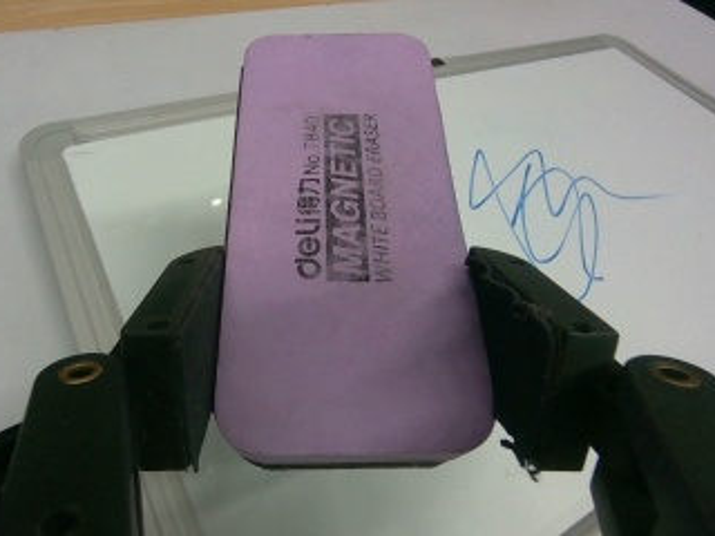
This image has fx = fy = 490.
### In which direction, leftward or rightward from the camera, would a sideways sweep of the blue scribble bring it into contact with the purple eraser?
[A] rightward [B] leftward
[B] leftward

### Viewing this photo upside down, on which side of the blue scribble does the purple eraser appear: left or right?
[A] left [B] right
[B] right

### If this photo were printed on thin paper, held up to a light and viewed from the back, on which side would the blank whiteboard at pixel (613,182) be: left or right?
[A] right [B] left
[B] left

